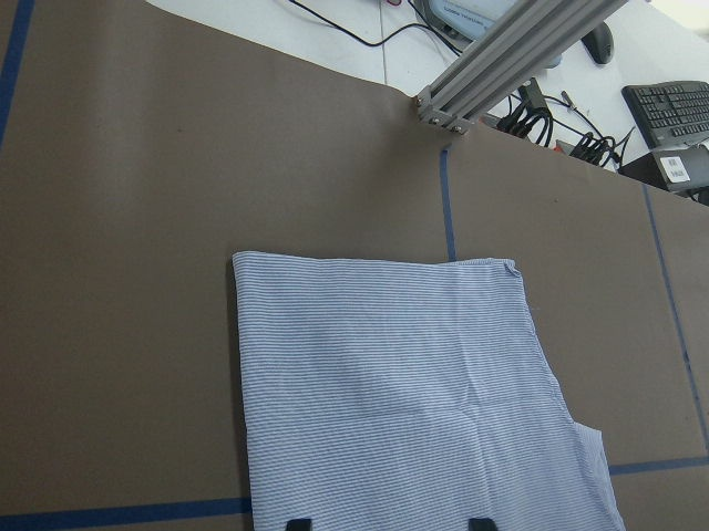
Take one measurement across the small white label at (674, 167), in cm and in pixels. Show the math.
Actual size ≈ 5.1 cm
Endpoints: (669, 157), (681, 182)
Apparent size = sqrt((681 - 669)^2 + (182 - 157)^2) = 28 px
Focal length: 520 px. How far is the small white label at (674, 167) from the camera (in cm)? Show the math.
Distance = focal length * actual size / apparent size = 520 * 5.1 / 28 = 94.7 cm
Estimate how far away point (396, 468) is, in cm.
41.4
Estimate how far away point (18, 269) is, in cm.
32.9
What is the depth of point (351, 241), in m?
0.472
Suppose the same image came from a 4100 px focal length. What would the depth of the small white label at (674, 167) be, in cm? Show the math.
Distance = focal length * actual size / apparent size = 4100 * 5.1 / 28 = 746.8 cm
